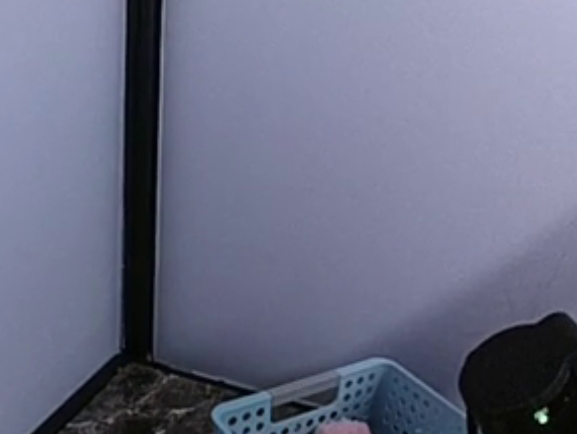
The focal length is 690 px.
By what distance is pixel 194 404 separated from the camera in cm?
72.0

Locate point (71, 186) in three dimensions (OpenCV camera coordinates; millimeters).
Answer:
(-217, -32, 671)

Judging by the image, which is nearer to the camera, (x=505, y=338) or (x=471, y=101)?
(x=505, y=338)

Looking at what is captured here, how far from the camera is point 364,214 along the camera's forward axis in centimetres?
73.6

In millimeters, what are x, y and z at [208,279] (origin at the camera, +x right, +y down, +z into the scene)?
(-94, 74, 815)

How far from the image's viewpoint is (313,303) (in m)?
0.784

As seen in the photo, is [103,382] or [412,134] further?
[103,382]

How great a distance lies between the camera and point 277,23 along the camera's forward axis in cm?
70.1

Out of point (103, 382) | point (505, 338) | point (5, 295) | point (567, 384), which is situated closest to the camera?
point (567, 384)

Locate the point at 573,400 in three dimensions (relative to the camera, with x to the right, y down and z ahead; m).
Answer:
(0.139, 0.084, 0.307)

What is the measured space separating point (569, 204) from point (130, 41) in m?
0.492

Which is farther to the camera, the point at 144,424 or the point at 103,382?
the point at 103,382

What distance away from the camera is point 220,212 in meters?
0.785

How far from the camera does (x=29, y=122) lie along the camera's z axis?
58.8 cm

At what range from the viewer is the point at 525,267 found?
69.9 cm

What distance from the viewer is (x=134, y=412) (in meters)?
0.692

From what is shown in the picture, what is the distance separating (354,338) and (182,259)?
0.731 ft

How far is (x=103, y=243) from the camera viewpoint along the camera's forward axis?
759mm

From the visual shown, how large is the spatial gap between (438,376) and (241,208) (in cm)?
29.4

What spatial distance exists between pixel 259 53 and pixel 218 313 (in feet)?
1.030

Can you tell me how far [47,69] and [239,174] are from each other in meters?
0.251

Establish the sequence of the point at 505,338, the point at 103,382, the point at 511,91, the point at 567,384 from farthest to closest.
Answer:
the point at 103,382 → the point at 511,91 → the point at 505,338 → the point at 567,384

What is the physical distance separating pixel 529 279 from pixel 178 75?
437mm
